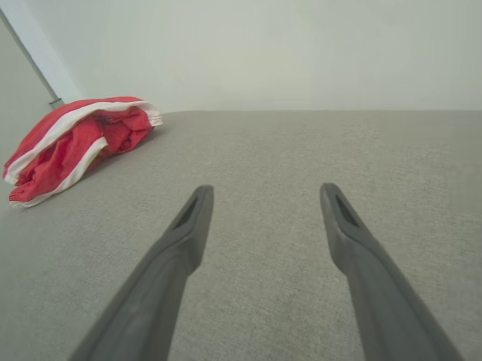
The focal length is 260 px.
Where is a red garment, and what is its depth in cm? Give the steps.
Position in the image: (95, 128)
Opposite edges: (7, 181), (141, 100)
Span in pixels = sqrt((141 - 7)^2 + (181 - 100)^2) = 157 px
True span ≈ 24.9 cm
Depth = focal length * true span / span in pixels = 260 * 24.9 / 157 = 41.2 cm
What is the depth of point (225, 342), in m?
0.19
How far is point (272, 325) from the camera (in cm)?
18.6
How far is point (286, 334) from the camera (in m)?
0.18
